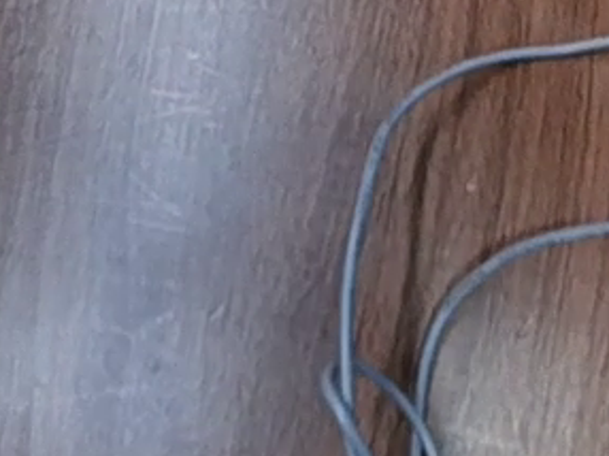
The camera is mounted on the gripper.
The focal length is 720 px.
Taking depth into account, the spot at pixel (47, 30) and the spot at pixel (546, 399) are 11 centimetres apart.
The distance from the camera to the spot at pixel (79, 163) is 12 centimetres.
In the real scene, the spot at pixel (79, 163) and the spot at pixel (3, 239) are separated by 2 centimetres, point to point.
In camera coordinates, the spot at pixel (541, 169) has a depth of 11 centimetres.
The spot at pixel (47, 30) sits 13 centimetres from the camera.
